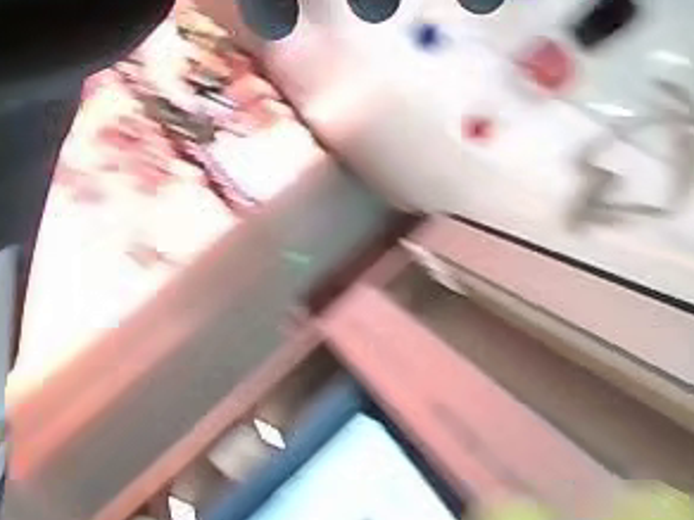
Question: How long would a straight line from the surface at [10, 155] to the surface at [24, 243] be?
Answer: 0.015 metres.

Question: How much more distant than the surface at [139, 10] is the surface at [612, 1]?
A) 0.619 metres B) 0.403 metres
Answer: A)

Question: Compare the depth of the surface at [642, 112] and the surface at [633, 506]. Which is farther?
A) the surface at [642, 112] B) the surface at [633, 506]
Answer: A)

Question: At what distance from the camera does the surface at [10, 155] appear?
A) 0.070 metres B) 0.033 metres C) 0.048 metres
Answer: A)

Question: What's farther from the viewpoint: the surface at [24, 243] or the surface at [671, 15]?
A) the surface at [24, 243] B) the surface at [671, 15]
Answer: B)

Question: How far apart are the surface at [633, 506] and the surface at [671, 15] in real space, point to point?
A) 1.288 metres B) 0.894 metres C) 0.431 metres D) 0.621 metres
Answer: D)

